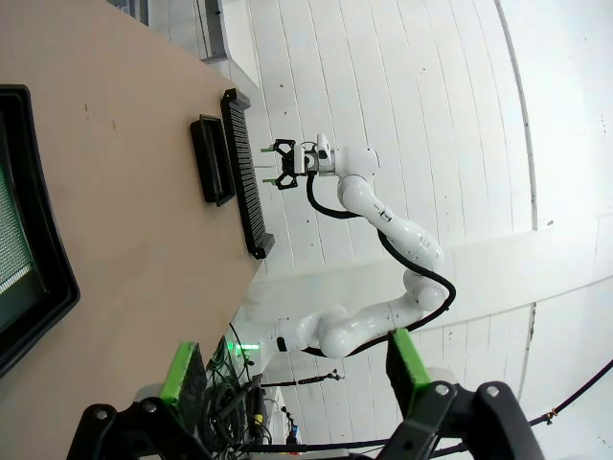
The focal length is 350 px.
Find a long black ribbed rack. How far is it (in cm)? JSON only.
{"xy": [235, 103], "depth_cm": 90.3}
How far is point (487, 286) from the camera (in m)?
2.127
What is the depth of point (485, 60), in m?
1.858
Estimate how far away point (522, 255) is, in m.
2.066
